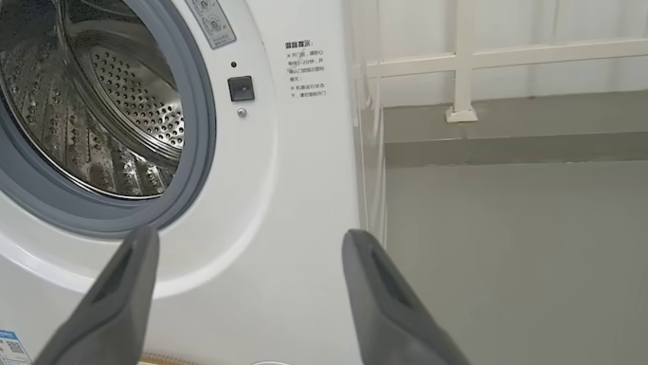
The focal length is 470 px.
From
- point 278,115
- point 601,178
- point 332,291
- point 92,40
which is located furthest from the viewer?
point 601,178

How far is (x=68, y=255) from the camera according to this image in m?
0.52

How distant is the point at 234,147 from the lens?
0.41 metres

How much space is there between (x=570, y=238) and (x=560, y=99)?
1.558ft

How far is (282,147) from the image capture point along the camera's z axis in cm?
39.0

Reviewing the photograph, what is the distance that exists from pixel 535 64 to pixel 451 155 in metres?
0.30

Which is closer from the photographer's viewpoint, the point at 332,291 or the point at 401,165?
the point at 332,291

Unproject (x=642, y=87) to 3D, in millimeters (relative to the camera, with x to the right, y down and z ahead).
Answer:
(723, -220, 1188)

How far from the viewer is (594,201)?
997 millimetres

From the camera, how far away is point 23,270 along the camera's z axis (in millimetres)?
524

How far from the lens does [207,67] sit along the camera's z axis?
0.38 metres

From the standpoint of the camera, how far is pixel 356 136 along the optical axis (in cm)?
38.4

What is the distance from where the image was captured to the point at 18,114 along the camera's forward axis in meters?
0.51

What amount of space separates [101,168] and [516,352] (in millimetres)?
647

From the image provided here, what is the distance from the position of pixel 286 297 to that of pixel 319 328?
49mm

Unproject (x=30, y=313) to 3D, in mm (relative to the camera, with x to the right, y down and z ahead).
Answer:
(-391, 179, 565)

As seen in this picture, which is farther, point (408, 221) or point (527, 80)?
point (527, 80)

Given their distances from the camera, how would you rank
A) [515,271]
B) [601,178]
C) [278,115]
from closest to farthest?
[278,115] → [515,271] → [601,178]

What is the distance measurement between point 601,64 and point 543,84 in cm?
12.2

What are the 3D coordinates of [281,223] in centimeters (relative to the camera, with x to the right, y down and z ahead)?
(-4.0, 3.8, 42.8)

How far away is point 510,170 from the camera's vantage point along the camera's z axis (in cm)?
113.8

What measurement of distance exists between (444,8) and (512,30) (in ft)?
0.52

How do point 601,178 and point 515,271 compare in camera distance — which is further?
point 601,178
